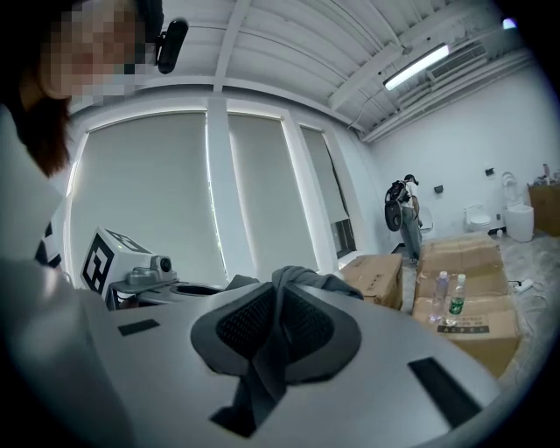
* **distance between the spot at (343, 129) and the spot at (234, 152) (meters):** 2.26
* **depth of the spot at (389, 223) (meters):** 1.56
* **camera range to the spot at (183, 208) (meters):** 0.97
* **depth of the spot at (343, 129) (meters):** 2.18
